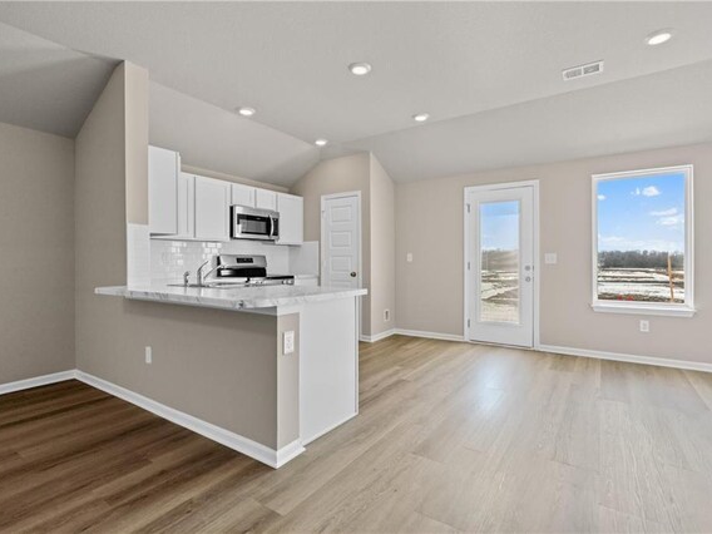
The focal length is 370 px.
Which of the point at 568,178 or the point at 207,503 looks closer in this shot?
the point at 207,503

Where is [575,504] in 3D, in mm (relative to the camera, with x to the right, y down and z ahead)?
(1030, 1110, 1683)

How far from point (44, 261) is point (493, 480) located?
13.7 feet

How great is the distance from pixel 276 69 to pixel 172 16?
2.59 ft

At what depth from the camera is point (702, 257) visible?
145 inches

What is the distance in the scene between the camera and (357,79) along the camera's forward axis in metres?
3.12

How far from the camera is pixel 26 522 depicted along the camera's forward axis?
1706 mm

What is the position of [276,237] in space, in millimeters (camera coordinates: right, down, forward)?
(-1116, -417, 5311)

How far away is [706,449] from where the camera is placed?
6.98 ft

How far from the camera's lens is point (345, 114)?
390 cm

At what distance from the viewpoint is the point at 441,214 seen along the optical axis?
5.29 m

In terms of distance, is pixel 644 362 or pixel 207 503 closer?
pixel 207 503

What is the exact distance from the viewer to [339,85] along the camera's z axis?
128 inches

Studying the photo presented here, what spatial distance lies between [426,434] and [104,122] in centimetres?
361

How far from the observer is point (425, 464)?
2.06 metres

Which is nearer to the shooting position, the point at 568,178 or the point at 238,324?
the point at 238,324

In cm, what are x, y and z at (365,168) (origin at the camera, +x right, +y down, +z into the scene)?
(14, -136, 513)

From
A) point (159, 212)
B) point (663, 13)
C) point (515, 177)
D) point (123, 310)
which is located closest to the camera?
point (663, 13)

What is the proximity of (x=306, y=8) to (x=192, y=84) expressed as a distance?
1.53 m

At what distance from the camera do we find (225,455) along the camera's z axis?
7.27 feet

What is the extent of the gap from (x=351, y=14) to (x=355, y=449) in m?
2.67

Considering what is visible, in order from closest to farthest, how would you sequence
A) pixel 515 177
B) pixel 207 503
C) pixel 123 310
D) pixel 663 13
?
1. pixel 207 503
2. pixel 663 13
3. pixel 123 310
4. pixel 515 177

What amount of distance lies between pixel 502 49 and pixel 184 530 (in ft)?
11.0
